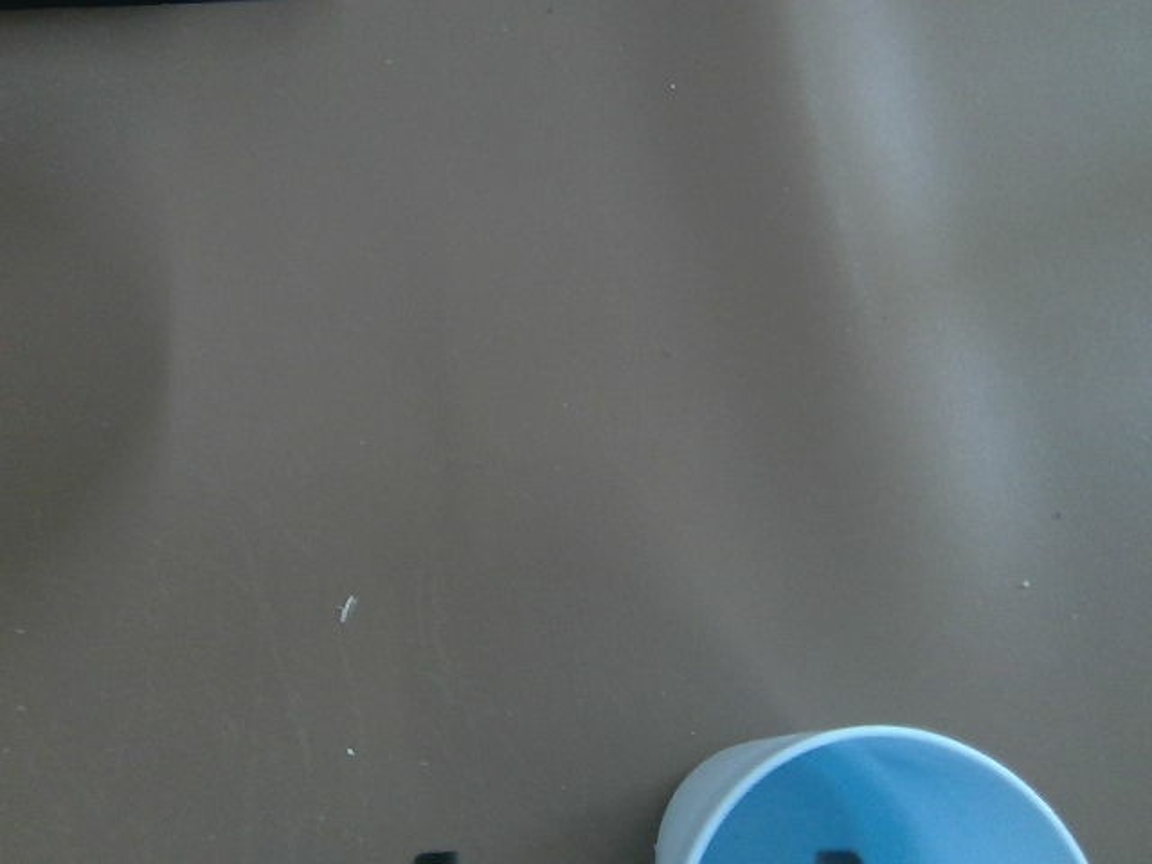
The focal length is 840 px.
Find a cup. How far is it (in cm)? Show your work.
Location: (881, 801)
Edge pixels: (674, 794), (1039, 794)
Size in pixels = 1039 − 674 = 365 px
Real size ≈ 9.8 cm
Distance = focal length × real size ÷ size in pixels = 840 × 9.8 ÷ 365 = 22.6 cm
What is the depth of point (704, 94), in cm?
27.9
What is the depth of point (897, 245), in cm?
26.8
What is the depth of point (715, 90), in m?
0.280
